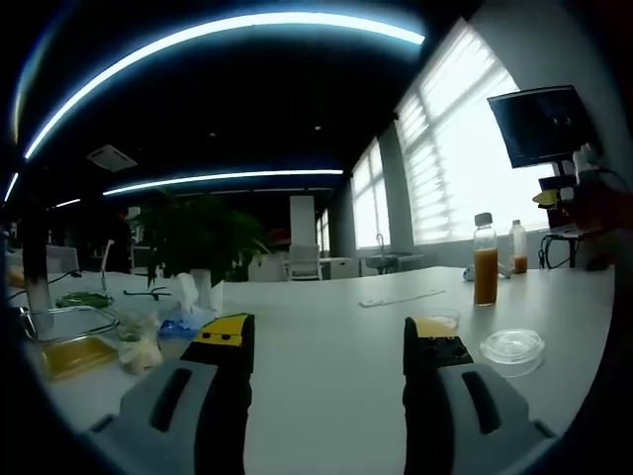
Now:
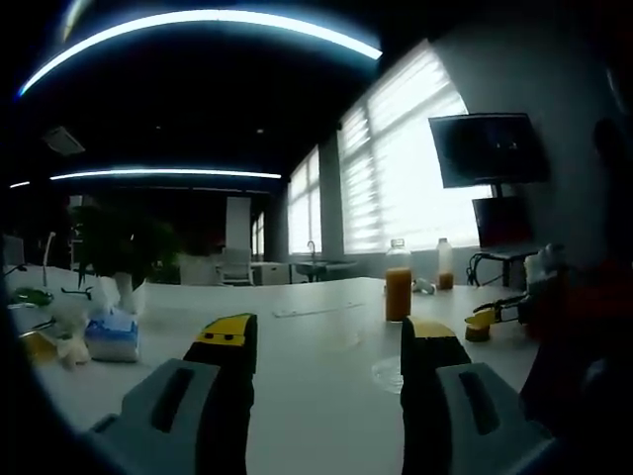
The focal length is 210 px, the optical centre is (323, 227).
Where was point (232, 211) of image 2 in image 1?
[296, 209]
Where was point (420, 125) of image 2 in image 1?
[478, 106]
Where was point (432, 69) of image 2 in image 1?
[477, 48]
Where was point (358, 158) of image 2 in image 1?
[420, 147]
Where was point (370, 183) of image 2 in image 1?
[435, 170]
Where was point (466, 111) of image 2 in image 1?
[517, 88]
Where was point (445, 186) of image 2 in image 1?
[514, 166]
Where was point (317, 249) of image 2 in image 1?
[386, 242]
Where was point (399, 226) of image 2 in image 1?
[467, 213]
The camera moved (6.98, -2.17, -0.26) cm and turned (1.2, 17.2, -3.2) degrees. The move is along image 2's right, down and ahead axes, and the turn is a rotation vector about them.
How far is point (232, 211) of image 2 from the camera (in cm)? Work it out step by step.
Match in image 1: (296, 209)
Lens distortion: too large to triangulate
Estimated depth ≈ 509.4 cm
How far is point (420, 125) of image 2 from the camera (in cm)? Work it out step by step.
Match in image 1: (478, 106)
Lens distortion: too large to triangulate
Estimated depth ≈ 146.5 cm
